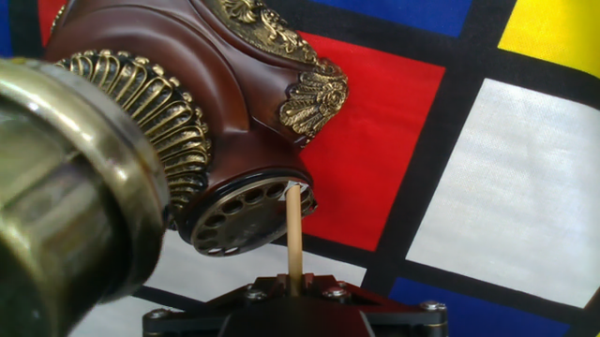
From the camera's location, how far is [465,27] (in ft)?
0.895

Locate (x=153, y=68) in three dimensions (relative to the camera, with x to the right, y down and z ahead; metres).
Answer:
(-0.075, -0.048, 0.213)

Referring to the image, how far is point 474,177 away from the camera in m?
0.321

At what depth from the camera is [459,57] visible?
0.282 m

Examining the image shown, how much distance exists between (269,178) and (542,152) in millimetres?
201

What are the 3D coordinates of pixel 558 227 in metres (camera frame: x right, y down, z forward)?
(0.198, 0.048, 0.329)

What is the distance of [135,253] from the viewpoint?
0.084 meters

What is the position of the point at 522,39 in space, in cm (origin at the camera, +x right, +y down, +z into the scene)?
(14.0, -8.0, 27.1)

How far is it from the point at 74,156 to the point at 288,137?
0.202 metres

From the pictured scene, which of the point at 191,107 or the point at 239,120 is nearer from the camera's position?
the point at 191,107

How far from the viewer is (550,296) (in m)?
0.361

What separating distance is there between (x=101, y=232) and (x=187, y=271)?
35.7 cm

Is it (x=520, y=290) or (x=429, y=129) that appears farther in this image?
(x=520, y=290)

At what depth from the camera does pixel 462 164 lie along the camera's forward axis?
0.317 meters

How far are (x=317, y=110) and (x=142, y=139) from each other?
191 millimetres

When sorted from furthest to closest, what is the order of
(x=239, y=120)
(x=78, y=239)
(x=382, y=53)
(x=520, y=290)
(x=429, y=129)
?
1. (x=520, y=290)
2. (x=429, y=129)
3. (x=382, y=53)
4. (x=239, y=120)
5. (x=78, y=239)

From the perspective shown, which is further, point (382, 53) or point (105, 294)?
point (382, 53)

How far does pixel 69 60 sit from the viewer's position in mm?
212

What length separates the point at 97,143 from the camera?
7.5cm

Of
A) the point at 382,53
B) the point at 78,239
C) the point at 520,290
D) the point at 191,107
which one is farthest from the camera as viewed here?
the point at 520,290

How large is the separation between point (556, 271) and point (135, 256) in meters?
0.364

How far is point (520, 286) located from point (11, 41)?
456 mm

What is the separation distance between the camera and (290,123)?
260 mm
